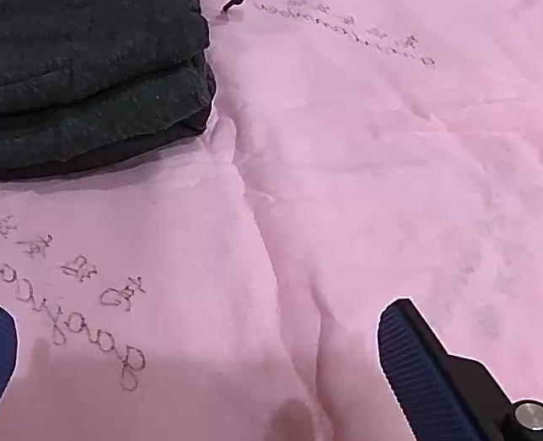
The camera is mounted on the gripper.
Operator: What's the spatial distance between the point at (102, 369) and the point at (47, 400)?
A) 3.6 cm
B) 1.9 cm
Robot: B
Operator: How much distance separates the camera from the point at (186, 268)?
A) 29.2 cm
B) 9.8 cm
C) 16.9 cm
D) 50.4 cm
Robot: C
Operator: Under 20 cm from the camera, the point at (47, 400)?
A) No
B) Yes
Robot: B
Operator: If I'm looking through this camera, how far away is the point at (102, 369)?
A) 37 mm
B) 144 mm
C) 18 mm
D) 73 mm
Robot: B
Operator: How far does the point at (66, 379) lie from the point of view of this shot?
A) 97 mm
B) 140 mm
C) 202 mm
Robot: B
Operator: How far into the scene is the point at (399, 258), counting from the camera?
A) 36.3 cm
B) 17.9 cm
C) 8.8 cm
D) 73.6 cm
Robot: B
